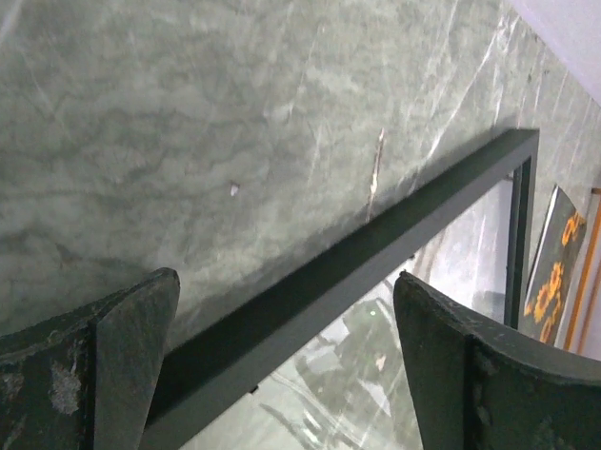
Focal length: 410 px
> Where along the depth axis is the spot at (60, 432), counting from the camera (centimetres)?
7.8 centimetres.
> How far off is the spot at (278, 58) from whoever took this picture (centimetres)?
16.9 centimetres.
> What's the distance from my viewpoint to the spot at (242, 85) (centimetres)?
15.9 centimetres.
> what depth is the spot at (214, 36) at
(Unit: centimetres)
14.6 centimetres.
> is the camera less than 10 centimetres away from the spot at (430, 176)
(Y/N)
N.
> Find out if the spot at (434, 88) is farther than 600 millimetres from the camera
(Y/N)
N.
